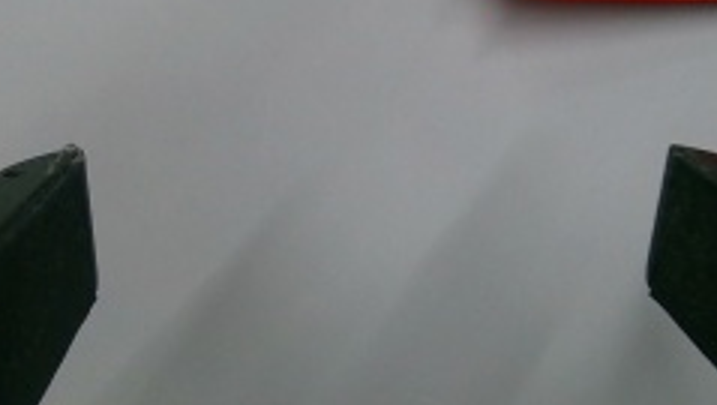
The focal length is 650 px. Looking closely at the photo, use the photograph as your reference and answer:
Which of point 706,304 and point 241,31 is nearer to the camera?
point 706,304

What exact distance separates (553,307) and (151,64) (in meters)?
0.103

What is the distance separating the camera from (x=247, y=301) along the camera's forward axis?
0.420 ft

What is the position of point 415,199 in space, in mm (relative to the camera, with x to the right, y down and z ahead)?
(11, -1, 134)

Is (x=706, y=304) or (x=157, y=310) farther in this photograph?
(x=157, y=310)

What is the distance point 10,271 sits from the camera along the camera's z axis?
0.070m

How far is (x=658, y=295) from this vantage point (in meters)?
0.120

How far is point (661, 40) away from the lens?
0.145m

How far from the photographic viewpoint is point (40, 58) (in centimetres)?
15.4

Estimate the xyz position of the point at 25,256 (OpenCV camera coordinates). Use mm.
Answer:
(-39, 6, 73)

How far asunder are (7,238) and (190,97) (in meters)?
0.083

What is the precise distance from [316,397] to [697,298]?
6.4 cm

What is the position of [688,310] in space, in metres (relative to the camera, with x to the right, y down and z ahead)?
(0.045, 0.014, 0.094)

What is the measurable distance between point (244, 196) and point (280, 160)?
0.43 inches

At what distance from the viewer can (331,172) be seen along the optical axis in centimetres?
13.8

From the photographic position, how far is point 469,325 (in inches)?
4.90

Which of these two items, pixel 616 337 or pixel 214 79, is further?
pixel 214 79

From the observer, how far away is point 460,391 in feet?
0.394

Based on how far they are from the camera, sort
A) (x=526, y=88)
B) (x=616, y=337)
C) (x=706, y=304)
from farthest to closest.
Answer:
(x=526, y=88) > (x=616, y=337) > (x=706, y=304)

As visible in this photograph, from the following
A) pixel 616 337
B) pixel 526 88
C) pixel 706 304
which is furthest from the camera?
pixel 526 88

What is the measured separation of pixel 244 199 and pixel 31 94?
62 mm

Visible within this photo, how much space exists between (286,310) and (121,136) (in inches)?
2.22

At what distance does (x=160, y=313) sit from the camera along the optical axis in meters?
0.128
